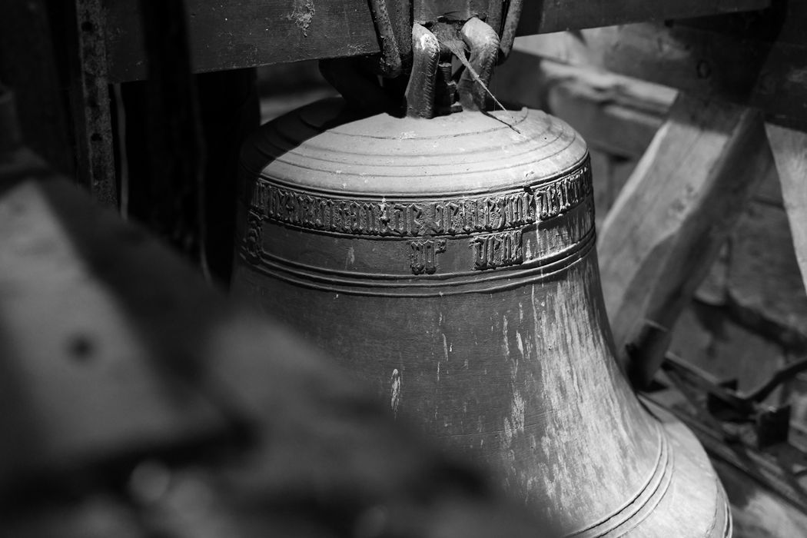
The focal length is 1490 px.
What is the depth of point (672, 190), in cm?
276.9
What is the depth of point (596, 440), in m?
2.152
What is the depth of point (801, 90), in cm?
246.8
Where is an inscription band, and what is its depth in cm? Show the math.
Pixel: (422, 210)
Endpoints: (253, 213), (589, 194)
Size in pixels = sqrt((589 - 253)**2 + (213 - 194)**2) = 337 px
Physical size ~ 44.7 cm
Distance from the camera = focal length * physical size / size in pixels = 1490 * 44.7 / 337 = 197.6 cm
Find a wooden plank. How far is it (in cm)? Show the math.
Pixel: (675, 220)
Endpoints: (619, 358), (726, 104)
Size in pixels = sqrt((726 - 619)**2 + (358 - 104)**2) = 276 px
Physical size ~ 51.5 cm
Distance from the camera = focal length * physical size / size in pixels = 1490 * 51.5 / 276 = 278.0 cm
